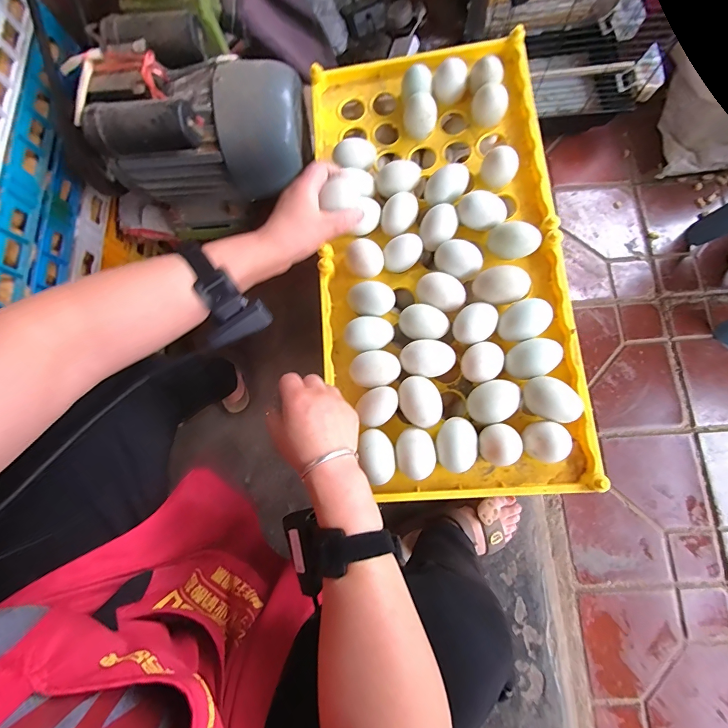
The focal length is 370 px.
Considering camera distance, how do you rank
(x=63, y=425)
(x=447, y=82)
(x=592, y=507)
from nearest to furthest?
(x=63, y=425) < (x=447, y=82) < (x=592, y=507)

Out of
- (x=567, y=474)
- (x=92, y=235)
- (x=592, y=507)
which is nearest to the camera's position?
(x=567, y=474)

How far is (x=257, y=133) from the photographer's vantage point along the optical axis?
495 millimetres

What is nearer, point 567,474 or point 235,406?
point 567,474

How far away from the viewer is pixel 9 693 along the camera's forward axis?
0.603 feet

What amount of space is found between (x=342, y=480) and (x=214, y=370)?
404mm

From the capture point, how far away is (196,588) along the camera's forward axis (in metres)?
0.470

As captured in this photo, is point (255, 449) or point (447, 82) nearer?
point (447, 82)

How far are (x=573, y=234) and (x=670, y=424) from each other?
0.507m

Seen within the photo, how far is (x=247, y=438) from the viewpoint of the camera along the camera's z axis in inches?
33.05

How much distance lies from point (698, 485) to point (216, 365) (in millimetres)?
1040

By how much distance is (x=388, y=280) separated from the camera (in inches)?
19.21

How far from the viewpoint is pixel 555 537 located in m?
0.783

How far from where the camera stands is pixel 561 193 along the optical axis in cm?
96.6

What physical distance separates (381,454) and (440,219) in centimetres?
29.2

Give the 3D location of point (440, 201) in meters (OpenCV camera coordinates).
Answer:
(0.096, -0.204, 0.467)

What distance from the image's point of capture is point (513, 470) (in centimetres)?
41.6

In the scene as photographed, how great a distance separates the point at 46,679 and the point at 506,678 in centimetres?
32.9

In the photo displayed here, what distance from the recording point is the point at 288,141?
0.518 metres

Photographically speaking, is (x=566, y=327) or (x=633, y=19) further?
(x=633, y=19)

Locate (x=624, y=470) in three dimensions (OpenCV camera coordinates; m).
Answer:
(0.570, 0.233, 0.815)

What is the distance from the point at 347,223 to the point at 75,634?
40.0 cm

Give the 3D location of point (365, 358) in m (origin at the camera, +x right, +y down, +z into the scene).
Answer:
(0.002, -0.006, 0.430)
